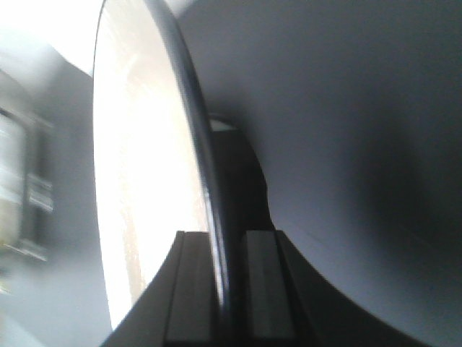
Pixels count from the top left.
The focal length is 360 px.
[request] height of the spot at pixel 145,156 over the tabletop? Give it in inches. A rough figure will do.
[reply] ~6 inches
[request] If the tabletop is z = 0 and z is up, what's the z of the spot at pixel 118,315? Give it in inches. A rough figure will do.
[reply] ~6 inches
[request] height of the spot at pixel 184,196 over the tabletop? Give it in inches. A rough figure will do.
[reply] ~6 inches
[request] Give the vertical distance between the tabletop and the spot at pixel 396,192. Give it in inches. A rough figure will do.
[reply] ~0 inches
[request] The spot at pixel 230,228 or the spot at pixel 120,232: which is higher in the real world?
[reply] The spot at pixel 230,228
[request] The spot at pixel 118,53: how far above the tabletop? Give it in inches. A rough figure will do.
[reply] ~7 inches
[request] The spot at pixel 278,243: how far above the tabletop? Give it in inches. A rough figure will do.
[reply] ~7 inches
